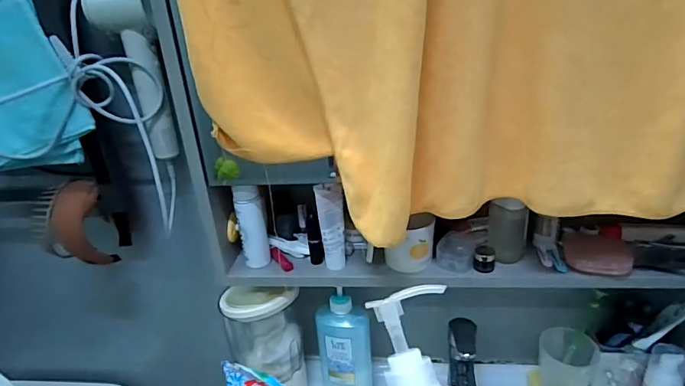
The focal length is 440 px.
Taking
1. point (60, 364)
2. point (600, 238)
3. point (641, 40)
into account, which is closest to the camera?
point (641, 40)

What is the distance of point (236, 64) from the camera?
497mm

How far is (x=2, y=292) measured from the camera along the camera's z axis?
33.95 inches

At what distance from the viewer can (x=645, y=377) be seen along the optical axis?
27.15 inches

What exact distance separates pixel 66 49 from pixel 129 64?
7.4 centimetres

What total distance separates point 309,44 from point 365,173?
0.16 metres

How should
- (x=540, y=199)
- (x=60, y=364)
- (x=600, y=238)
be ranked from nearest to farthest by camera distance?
(x=540, y=199) → (x=600, y=238) → (x=60, y=364)

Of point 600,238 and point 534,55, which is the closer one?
point 534,55

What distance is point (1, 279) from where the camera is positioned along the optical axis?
0.86 m

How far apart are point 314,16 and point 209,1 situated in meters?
0.12

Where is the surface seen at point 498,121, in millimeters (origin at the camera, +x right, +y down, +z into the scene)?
(176, -81, 495)

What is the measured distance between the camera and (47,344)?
0.90 meters

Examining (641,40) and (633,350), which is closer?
(641,40)

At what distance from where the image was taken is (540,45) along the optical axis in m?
0.46

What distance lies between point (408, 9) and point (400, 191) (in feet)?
0.62

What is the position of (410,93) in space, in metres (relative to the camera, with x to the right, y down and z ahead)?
(0.071, -0.105, 0.461)

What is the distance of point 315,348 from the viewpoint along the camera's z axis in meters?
0.76

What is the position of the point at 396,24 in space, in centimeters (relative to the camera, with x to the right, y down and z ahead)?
(5.5, -17.0, 44.4)

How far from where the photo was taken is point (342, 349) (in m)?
0.72

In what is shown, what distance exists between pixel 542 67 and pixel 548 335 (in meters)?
0.47

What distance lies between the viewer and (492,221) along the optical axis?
618 mm

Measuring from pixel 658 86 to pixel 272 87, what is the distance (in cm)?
41.0
